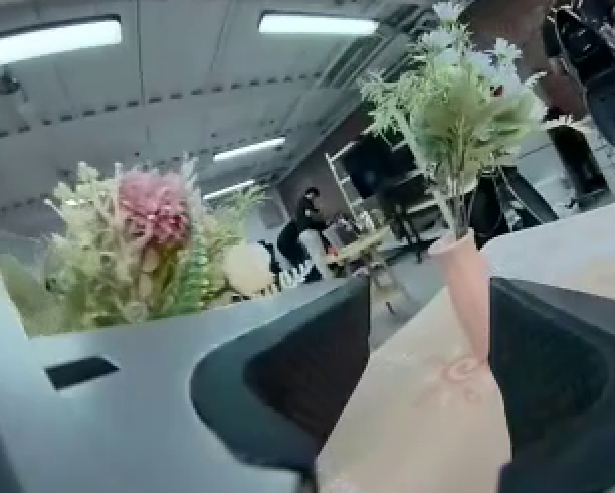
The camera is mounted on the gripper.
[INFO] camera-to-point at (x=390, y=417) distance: 0.30 meters
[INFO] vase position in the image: (x=469, y=306)
